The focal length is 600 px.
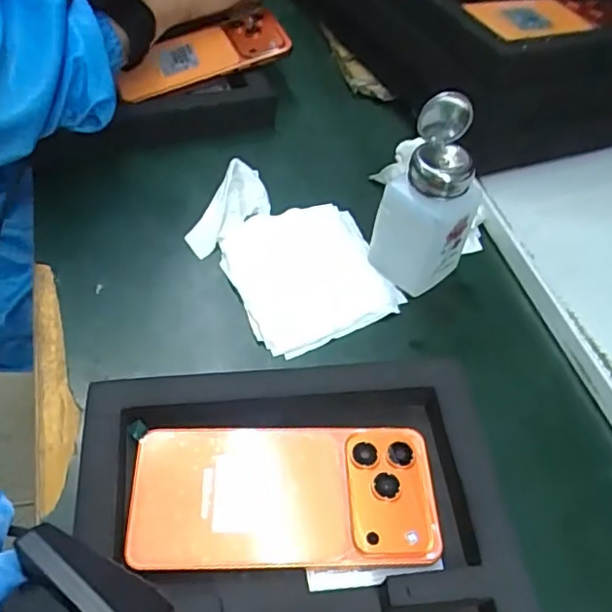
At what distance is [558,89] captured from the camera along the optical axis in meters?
0.461

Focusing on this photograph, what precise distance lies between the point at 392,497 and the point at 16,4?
39.0 centimetres

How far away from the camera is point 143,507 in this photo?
1.021 ft

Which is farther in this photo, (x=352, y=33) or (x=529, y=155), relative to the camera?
(x=352, y=33)

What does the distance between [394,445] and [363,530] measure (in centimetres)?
5.2

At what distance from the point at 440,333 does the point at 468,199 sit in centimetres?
9.4

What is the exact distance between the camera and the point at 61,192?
48.0cm

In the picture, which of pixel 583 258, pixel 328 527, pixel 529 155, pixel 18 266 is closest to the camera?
pixel 328 527

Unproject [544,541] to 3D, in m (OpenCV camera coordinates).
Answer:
(0.127, 0.125, 0.317)

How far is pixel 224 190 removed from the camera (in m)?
0.469

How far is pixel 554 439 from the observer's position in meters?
0.365

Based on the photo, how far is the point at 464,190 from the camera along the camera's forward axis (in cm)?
38.2

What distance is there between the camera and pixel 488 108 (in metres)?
0.454

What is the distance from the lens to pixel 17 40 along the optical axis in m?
0.397

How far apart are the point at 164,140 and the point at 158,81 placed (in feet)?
0.212

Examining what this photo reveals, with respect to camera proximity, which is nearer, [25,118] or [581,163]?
[25,118]

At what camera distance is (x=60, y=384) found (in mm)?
377

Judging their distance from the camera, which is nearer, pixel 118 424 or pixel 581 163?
pixel 118 424

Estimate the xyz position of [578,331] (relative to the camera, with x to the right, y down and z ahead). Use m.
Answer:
(0.188, 0.018, 0.410)

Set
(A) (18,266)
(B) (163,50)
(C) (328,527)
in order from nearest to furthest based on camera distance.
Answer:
(C) (328,527) → (B) (163,50) → (A) (18,266)

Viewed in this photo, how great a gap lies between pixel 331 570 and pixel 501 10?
45.7 cm

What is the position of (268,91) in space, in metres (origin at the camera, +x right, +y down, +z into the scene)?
(-0.034, -0.193, 0.536)

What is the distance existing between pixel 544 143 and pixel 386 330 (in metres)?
0.225
